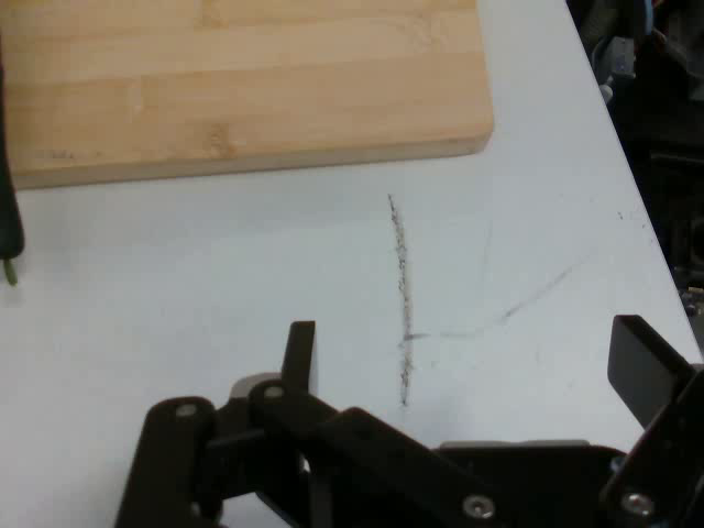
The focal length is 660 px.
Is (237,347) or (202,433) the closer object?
(202,433)

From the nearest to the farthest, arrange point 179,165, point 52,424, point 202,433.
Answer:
point 202,433, point 52,424, point 179,165

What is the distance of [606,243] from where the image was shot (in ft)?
1.041

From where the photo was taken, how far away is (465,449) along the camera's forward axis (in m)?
0.117

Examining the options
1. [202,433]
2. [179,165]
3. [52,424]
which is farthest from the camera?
[179,165]

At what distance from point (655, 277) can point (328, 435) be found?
0.809 ft

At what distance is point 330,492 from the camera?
0.382 feet

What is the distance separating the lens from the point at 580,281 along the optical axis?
311 mm

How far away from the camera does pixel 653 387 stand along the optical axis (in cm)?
15.5

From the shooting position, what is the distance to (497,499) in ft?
0.306

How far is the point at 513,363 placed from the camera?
0.975 feet

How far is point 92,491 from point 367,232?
16.1 centimetres

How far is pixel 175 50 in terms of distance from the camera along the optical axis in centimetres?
33.0

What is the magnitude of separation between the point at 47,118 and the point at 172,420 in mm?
240

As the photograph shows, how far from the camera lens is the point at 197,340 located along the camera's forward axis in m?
0.295

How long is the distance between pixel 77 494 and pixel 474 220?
21.0cm

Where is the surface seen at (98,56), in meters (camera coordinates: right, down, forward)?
(-0.124, -0.101, 0.327)

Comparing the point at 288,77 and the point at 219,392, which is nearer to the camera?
the point at 219,392

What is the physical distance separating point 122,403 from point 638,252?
244 mm

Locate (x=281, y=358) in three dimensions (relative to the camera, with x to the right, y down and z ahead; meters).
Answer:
(-0.032, 0.042, 0.294)

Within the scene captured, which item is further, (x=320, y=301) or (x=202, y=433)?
(x=320, y=301)

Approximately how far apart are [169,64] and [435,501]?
28.5 centimetres

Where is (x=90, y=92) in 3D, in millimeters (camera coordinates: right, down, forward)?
(-125, -81, 321)
